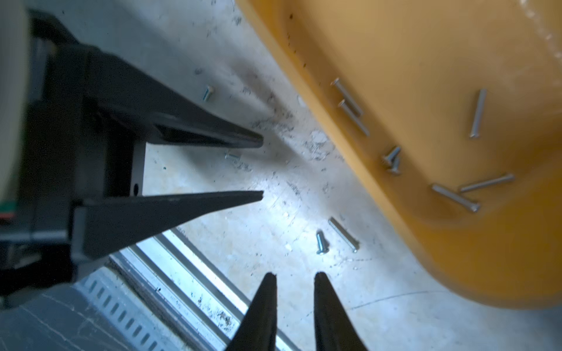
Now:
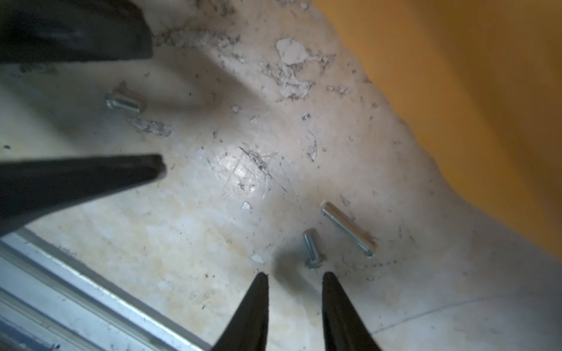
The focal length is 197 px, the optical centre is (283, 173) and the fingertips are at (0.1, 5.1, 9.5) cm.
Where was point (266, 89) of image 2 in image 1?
[304, 153]
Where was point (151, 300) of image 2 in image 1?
[221, 266]
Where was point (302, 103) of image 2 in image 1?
[322, 162]
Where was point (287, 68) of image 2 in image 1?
[315, 144]
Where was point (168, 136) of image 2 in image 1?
[249, 171]
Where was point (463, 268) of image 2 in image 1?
[413, 269]
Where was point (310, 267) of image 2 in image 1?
[319, 256]
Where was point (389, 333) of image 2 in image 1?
[366, 309]
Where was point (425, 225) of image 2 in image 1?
[389, 238]
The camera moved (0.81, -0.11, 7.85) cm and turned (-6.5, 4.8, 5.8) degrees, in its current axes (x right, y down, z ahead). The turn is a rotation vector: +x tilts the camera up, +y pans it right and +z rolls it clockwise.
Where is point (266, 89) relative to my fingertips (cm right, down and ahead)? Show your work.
Same point in image 1: (304, 153)
Lens distortion: small, but non-square pixels can throw off triangulation
Depth ≈ 8.5 cm
Right of the camera ≈ -0.8 cm
Down from the camera ≈ -3.4 cm
From the fingertips = (right, down, depth) - fingertips = (-0.8, -3.4, 8.5) - (0.1, 5.1, 9.5) = (-0.9, -8.5, -1.0) cm
Would closing now pinch that exact spot? no
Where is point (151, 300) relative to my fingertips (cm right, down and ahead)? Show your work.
Same point in image 1: (221, 266)
Lens distortion: small
With the camera's turn undone = (221, 266) rotated by (6.5, -4.8, -5.8) degrees = (214, 248)
Shift in x = 214 - 151 = 63 px
Pixels from centre = 214 - 283 = -69 px
Depth = (focal length × move right - pixels from centre × move ahead) / shift = (197 × 0.81 - (-69) × 7.85) / 63 = (159.57 - (-541.65)) / 63 = 701.22 / 63 = 11.1 cm
Right of the camera ≈ -7.5 cm
Down from the camera ≈ 6.7 cm
From the fingertips = (right, down, depth) - fingertips = (-7.5, 6.7, 11.1) - (0.1, 5.1, 9.5) = (-7.6, 1.6, 1.6) cm
Would closing now pinch that exact spot? no
